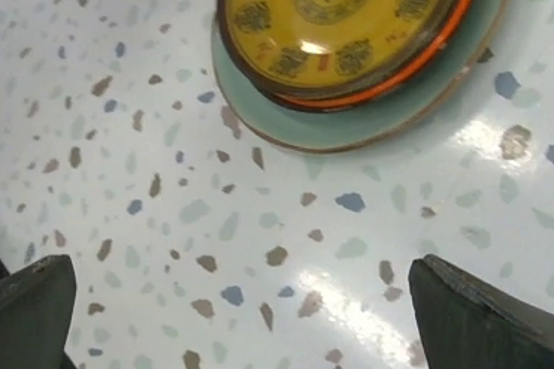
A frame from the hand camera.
Query: Horizontally in the frame, is the pale green-blue plate near x=350, y=129 to the right or left of the hand?
Result: right
Query: Along the gripper's pointing axis, does a displacement of 0.2 meters leave the fingertips short of the plane level with the pale green-blue plate near x=350, y=129?
Result: no
